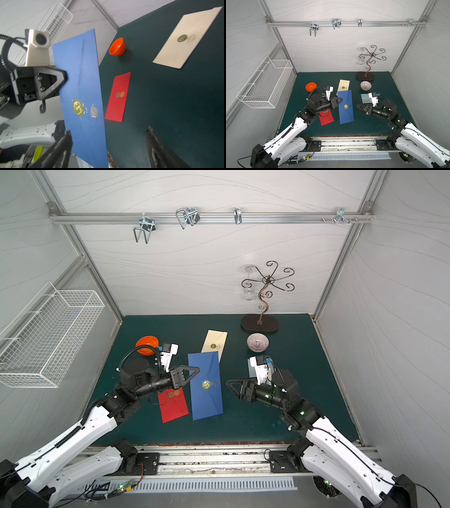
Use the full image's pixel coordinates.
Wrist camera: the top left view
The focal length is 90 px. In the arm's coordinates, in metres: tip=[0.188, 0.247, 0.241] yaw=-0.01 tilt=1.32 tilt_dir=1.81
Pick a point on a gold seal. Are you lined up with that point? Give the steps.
Gold seal: pixel (78, 108)
Going straight down, the gripper lands at: (177, 160)
Gap right in the image ≈ -0.076 m
Gap up in the image ≈ 0.058 m
Image right, in the arm's axes = (cos(yaw), sin(yaw)) = (cos(-0.01), sin(-0.01)) = (1.000, -0.010)
Image up, in the arm's axes = (-sin(yaw), cos(yaw)) = (0.010, 1.000)
Move = gap right × image right + gap up × image up = -0.076 × (1.000, -0.010) + 0.058 × (0.010, 1.000) = (-0.075, 0.059) m
Goal = tip + move = (0.188, 0.247) + (-0.075, 0.059) = (0.113, 0.306) m
Distance to move = √((-0.075)² + 0.059²) = 0.095 m
Lined up (within 0.02 m)? 0.095 ≥ 0.02, so no
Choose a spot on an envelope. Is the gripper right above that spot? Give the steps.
Envelope: pixel (81, 87)
Going straight down, the gripper lands at: (177, 160)
Gap right in the image ≈ -0.047 m
Gap up in the image ≈ 0.077 m
Image right, in the arm's axes = (cos(yaw), sin(yaw)) = (cos(-0.01), sin(-0.01)) = (1.000, -0.010)
Image up, in the arm's axes = (-sin(yaw), cos(yaw)) = (0.010, 1.000)
Move = gap right × image right + gap up × image up = -0.047 × (1.000, -0.010) + 0.077 × (0.010, 1.000) = (-0.046, 0.077) m
Goal = tip + move = (0.188, 0.247) + (-0.046, 0.077) = (0.142, 0.324) m
Distance to move = √((-0.046)² + 0.077²) = 0.090 m
Lined up (within 0.02 m)? 0.090 ≥ 0.02, so no
